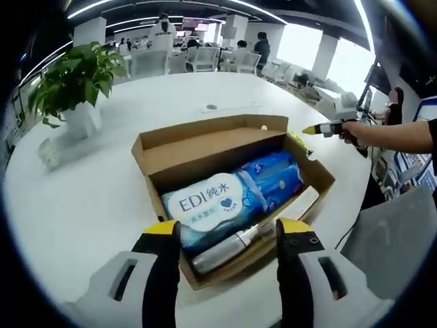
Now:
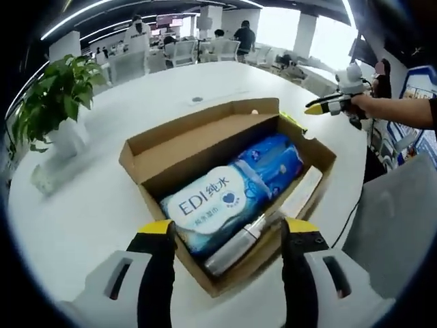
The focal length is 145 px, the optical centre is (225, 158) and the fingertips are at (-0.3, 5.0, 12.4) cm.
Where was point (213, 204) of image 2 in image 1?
[211, 205]
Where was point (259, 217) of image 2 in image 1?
[252, 227]
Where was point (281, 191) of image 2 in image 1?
[277, 206]
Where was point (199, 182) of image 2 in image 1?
[201, 183]
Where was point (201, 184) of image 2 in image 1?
[203, 186]
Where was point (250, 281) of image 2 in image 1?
[236, 283]
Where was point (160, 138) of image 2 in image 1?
[172, 137]
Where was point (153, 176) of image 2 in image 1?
[160, 171]
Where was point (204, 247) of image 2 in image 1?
[196, 244]
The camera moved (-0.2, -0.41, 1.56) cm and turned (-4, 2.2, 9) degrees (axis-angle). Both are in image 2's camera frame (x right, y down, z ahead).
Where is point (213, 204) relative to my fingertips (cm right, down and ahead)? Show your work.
In image 1: (211, 205)
Lens distortion: small
Corrected for the turn = (211, 205) rotated by (4, -2.2, -9) degrees = (212, 196)
Parallax in y = 196 - 204 = -8 px, too small to triangulate
Depth by eye: about 17.6 cm
Right of the camera = (x - centre x) * depth / focal length = (213 - 225) * 17.6 / 145 = -1.5 cm
Down from the camera = (y - centre y) * depth / focal length = (204 - 158) * 17.6 / 145 = 5.6 cm
Offset = (right, down, depth) - fingertips = (-1.5, 5.6, 17.6) - (-0.3, 5.0, 12.4) = (-1.2, 0.6, 5.2) cm
Between the fingers? no
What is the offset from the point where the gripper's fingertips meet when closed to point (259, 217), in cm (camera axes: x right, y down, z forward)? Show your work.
In image 1: (252, 227)
Lens distortion: small
Corrected for the turn = (252, 227) rotated by (4, -2.2, -9) degrees = (255, 210)
Parallax in y = 210 - 217 = -7 px, too small to triangulate
Depth by eye: about 20.8 cm
Right of the camera: about 5.4 cm
Down from the camera: about 9.1 cm
Offset = (right, down, depth) - fingertips = (5.4, 9.1, 20.8) - (-0.3, 5.0, 12.4) = (5.7, 4.1, 8.4) cm
Between the fingers? no
